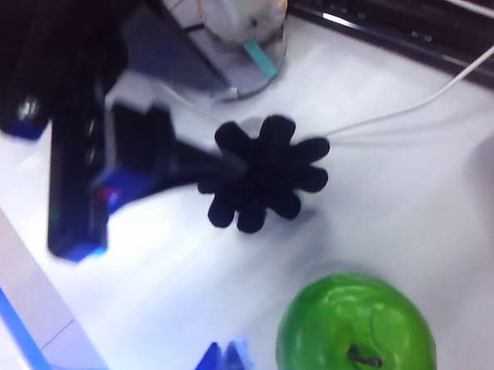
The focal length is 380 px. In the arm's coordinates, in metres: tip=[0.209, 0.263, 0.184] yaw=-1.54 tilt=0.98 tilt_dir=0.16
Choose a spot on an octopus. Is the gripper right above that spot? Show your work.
Octopus: at (265, 171)
Spot straight below the gripper: (279, 357)
Offset right in the image: about -0.011 m
Offset up in the image: about 0.110 m
Image right, in the arm's axes = (cos(yaw), sin(yaw)) = (cos(-1.54), sin(-1.54)) = (0.031, -1.000)
Image up, in the arm's axes = (-sin(yaw), cos(yaw)) = (1.000, 0.031)
Move = offset right * image right + offset up * image up = -0.011 * (0.031, -1.000) + 0.110 * (1.000, 0.031) = (0.110, 0.014) m
Goal = tip + move = (0.209, 0.263) + (0.110, 0.014) = (0.319, 0.277) m
Distance to move = sqrt(0.110^2 + 0.014^2) = 0.111 m
Lined up (within 0.02 m)? 0.111 >= 0.02, so no
